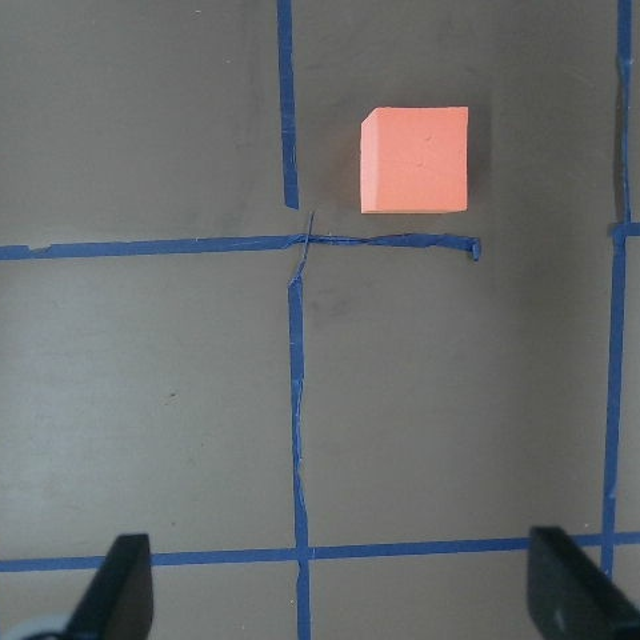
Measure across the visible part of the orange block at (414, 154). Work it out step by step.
Real span ≈ 6.3 cm
Edge pixels: (414, 108), (414, 212)
Apparent span = 212 - 108 = 104 px
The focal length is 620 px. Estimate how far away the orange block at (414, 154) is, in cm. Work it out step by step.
Distance from the camera = focal length · real span / apparent span = 620 · 6.3 / 104 = 37.6 cm
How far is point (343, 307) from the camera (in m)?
0.456
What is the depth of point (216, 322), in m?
0.456
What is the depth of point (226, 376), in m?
0.462
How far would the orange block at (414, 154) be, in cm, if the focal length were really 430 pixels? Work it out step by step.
Distance from the camera = focal length · real span / apparent span = 430 · 6.3 / 104 = 26.0 cm
